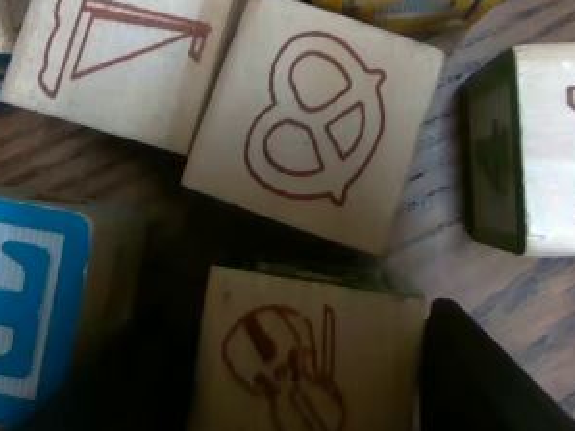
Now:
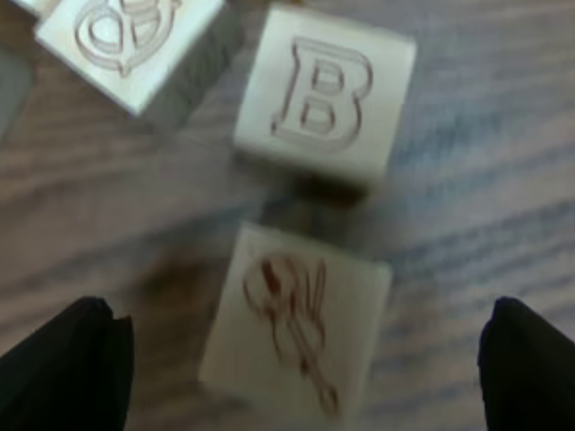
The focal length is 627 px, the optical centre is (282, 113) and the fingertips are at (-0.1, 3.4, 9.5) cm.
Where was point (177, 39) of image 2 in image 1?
[403, 128]
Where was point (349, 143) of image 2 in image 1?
out of view
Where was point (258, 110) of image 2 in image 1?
[553, 198]
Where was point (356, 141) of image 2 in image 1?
out of view
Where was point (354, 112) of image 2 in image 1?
out of view
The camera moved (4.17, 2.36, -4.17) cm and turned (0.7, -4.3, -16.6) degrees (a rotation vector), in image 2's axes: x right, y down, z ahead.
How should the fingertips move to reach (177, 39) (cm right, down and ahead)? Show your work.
Match in image 1: (403, 128)
Lens distortion: small
Without the rotation = (403, 128) rotated by (-0.7, 4.3, 16.6) degrees = (441, 177)
Parallax in x = 441 - 177 = 264 px
Pixels from centre = 441 - 282 = 159 px
Depth = (focal length * move right - pixels from centre * move ahead) / parallax = (627 * 4.17 - 159 * (-4.17)) / 264 = (2614.59 - (-663.03)) / 264 = 3277.62 / 264 = 12.4 cm
Right of the camera = (x - centre x) * depth / focal length = (177 - 282) * 12.4 / 627 = -2.1 cm
Down from the camera = (y - centre y) * depth / focal length = (39 - 113) * 12.4 / 627 = -1.5 cm
From the fingertips = (right, down, depth) - fingertips = (-2.1, -1.5, 12.4) - (-0.1, 3.4, 9.5) = (-2.0, -4.9, 2.9) cm
If I closed now, would that point be between the fingertips? no
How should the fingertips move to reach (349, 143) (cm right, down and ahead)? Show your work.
Match in image 1: out of view, so can't triangulate
Depth by eye: about 11.9 cm
Right of the camera = (x - centre x) * depth / focal length = (349 - 282) * 11.9 / 627 = 1.3 cm
Down from the camera = (y - centre y) * depth / focal length = (143 - 113) * 11.9 / 627 = 0.6 cm
From the fingertips = (right, down, depth) - fingertips = (1.3, 0.6, 11.9) - (-0.1, 3.4, 9.5) = (1.4, -2.8, 2.4) cm
If I closed now, would that point be between the fingertips? no
